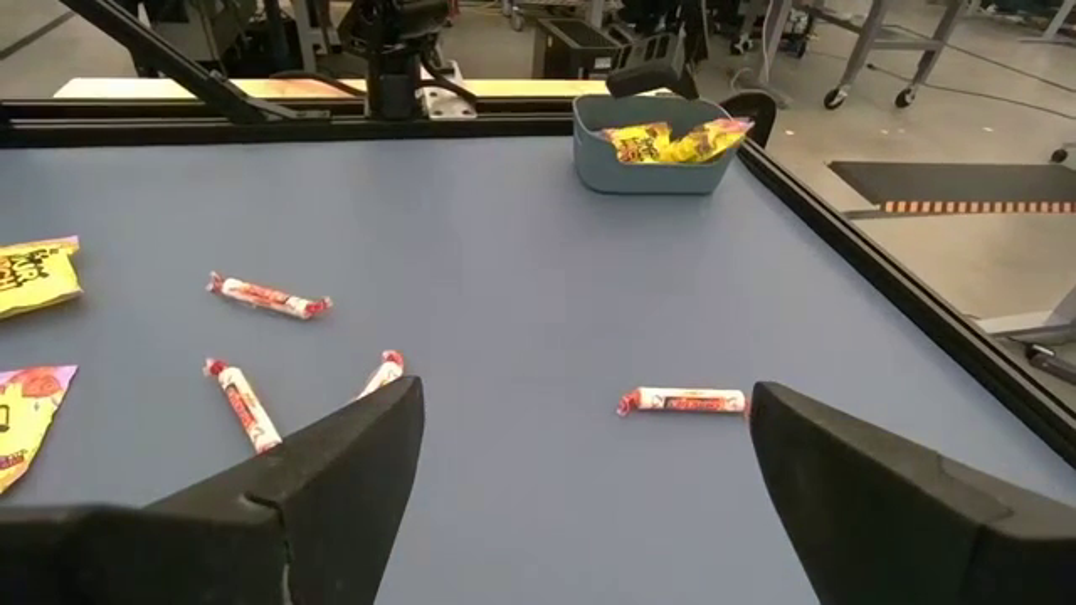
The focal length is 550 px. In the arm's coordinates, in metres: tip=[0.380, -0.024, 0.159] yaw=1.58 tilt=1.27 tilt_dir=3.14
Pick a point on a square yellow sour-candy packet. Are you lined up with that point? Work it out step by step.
Square yellow sour-candy packet: pixel (39, 279)
Where the gripper would land if lowered straight down: below the picture
Gap right in the picture ≈ -0.318 m
Gap up in the picture ≈ 0.197 m
Picture right, in the arm's axes = (cos(yaw), sin(yaw)) = (cos(1.58), sin(1.58)) = (-0.009, 1.000)
Picture up, in the arm's axes = (-sin(yaw), cos(yaw)) = (-1.000, -0.009)
Move = gap right × picture right + gap up × picture up = -0.318 × (-0.009, 1.000) + 0.197 × (-1.000, -0.009) = (-0.194, -0.320) m
New position = tip + move = (0.380, -0.024) + (-0.194, -0.320) = (0.186, -0.344) m
Distance to move = √((-0.194)² + (-0.320)²) = 0.374 m
Lined up (within 0.02 m)? 0.374 ≥ 0.02, so no
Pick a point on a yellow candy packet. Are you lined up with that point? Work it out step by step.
Yellow candy packet: pixel (644, 143)
Where the gripper would land if lowered straight down: below the picture
Gap right in the picture ≈ 0.089 m
Gap up in the picture ≈ 0.419 m
Picture right, in the arm's axes = (cos(yaw), sin(yaw)) = (cos(1.58), sin(1.58)) = (-0.009, 1.000)
Picture up, in the arm's axes = (-sin(yaw), cos(yaw)) = (-1.000, -0.009)
Move = gap right × picture right + gap up × picture up = 0.089 × (-0.009, 1.000) + 0.419 × (-1.000, -0.009) = (-0.420, 0.085) m
New position = tip + move = (0.380, -0.024) + (-0.420, 0.085) = (-0.040, 0.061) m
Distance to move = √((-0.420)² + 0.085²) = 0.429 m
Lined up (within 0.02 m)? 0.429 ≥ 0.02, so no
